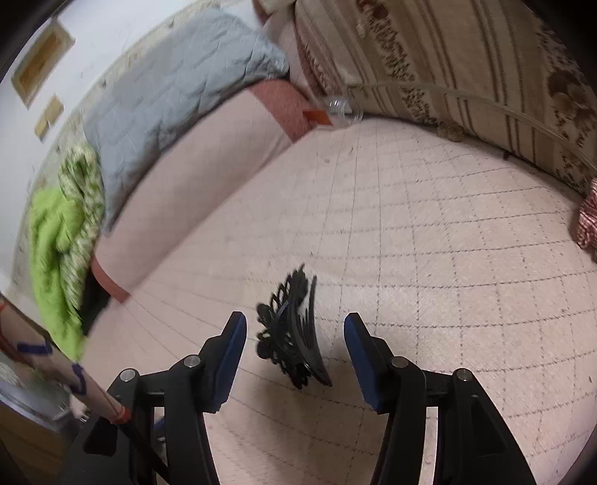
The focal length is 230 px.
farther from lens, pixel 450,217 or pixel 132,217: Pixel 132,217
black filigree hair comb pixel: 289,336
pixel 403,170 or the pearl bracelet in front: Not in view
